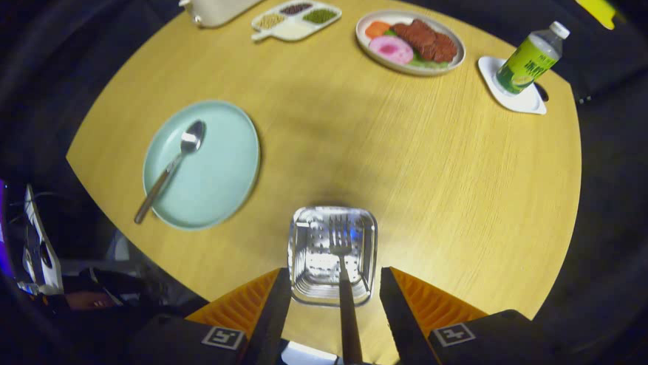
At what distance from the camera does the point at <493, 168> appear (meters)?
0.290 m
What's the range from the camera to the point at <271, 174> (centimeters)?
33.3 cm
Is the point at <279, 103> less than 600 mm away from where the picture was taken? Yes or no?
Yes
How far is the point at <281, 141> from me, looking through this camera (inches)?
13.4 in
